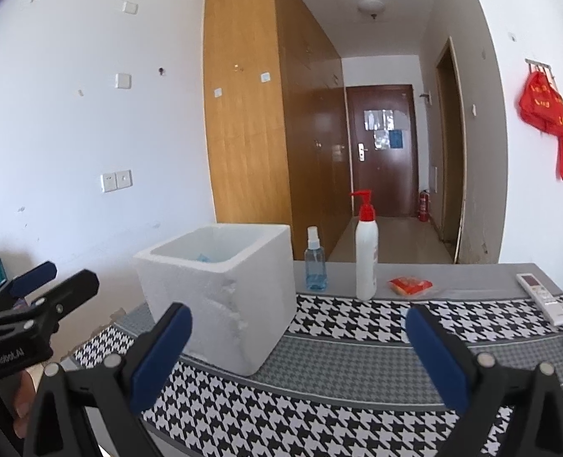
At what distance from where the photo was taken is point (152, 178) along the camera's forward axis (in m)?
1.27

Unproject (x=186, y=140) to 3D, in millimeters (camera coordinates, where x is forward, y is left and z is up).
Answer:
(1491, 608, 557)

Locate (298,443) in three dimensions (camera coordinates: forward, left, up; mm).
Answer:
(194, -13, -219)

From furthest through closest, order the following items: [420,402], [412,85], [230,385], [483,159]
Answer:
[412,85] → [483,159] → [230,385] → [420,402]

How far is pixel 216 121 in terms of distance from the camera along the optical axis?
159.7 cm

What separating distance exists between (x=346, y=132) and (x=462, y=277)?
3.48 m

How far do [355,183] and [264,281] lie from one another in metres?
3.73

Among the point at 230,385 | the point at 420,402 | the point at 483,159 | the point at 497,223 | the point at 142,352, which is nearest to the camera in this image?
the point at 142,352

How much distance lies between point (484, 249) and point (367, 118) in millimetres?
2807

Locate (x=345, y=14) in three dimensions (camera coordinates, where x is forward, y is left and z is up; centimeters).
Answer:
(193.7, -62.5, 226.4)

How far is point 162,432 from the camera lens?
20.1 cm

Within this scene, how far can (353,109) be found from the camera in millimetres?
3463

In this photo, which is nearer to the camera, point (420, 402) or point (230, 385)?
point (420, 402)

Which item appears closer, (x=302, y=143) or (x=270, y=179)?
(x=270, y=179)

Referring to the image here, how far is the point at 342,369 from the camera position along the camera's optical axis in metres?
0.29

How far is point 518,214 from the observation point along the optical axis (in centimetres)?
92.6

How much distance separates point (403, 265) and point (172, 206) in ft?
4.26

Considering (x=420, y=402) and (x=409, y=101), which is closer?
(x=420, y=402)

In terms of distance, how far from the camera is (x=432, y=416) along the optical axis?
0.19m

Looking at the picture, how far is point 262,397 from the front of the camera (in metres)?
0.26

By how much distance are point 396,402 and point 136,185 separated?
136.9cm

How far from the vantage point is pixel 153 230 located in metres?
1.29

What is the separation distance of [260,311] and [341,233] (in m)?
2.93
